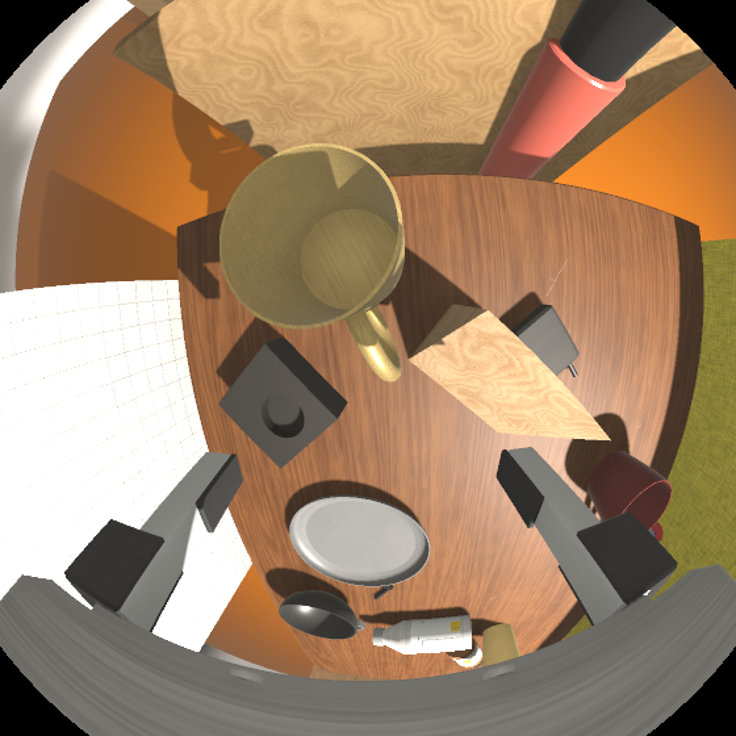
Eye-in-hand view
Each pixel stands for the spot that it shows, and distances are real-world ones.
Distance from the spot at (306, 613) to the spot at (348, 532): 8.3 inches
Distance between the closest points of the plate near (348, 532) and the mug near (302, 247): 5.0 inches
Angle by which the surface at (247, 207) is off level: 90 deg
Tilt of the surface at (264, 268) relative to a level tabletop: 89 deg
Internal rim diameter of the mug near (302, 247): 3.2 inches
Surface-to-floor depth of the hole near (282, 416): 0.4 inches
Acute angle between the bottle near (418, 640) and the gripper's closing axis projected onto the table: 12 deg
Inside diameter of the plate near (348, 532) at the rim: 5.7 inches
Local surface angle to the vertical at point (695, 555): 0 deg
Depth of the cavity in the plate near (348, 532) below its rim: 0.5 inches
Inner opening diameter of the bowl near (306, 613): 4.1 inches
